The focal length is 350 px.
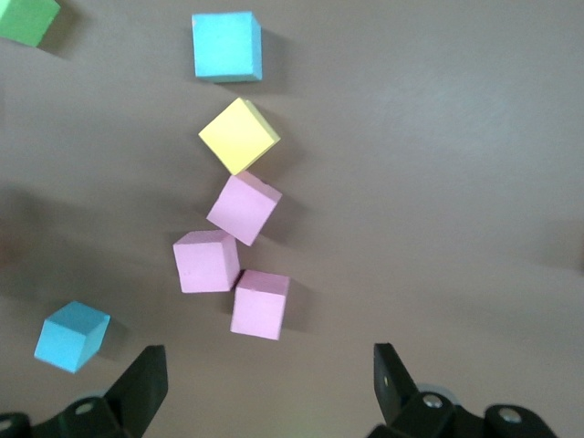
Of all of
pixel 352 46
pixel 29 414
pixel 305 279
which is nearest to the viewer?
pixel 352 46

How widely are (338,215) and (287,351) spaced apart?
0.702 ft

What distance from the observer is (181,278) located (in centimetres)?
42.5

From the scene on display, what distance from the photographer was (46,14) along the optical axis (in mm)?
403

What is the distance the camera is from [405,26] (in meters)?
0.39

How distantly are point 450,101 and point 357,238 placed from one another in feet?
0.64

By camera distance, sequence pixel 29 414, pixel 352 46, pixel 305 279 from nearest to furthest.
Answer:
pixel 352 46 < pixel 305 279 < pixel 29 414

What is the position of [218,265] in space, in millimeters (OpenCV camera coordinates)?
(-89, 53, 417)

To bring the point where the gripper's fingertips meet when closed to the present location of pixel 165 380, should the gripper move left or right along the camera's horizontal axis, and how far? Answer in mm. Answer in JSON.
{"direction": "left", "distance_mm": 45}

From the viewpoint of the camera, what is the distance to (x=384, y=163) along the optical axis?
1.406 feet

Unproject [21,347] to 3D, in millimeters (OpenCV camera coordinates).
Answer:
(-427, 199, 548)

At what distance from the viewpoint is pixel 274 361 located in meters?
0.51

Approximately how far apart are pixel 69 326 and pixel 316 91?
0.44m

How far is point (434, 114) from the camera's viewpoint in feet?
1.34

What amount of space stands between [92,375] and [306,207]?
0.43 m

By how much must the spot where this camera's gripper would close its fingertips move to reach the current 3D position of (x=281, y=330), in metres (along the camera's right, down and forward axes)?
(-0.007, 0.097, 0.337)

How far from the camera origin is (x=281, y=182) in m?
0.45

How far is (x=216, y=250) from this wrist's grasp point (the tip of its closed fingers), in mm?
262

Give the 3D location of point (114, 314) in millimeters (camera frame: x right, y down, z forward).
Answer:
(-265, 138, 517)

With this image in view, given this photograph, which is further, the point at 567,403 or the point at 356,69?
the point at 567,403

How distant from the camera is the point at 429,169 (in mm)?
425

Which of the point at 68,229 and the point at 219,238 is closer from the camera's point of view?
the point at 219,238

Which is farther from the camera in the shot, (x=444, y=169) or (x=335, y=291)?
(x=335, y=291)

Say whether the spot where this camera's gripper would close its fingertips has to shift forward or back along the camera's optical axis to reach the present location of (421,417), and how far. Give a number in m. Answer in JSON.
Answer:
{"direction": "back", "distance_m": 0.067}

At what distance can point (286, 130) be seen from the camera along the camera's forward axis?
43.0 cm

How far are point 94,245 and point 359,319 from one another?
382 millimetres

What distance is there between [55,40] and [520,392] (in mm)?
766
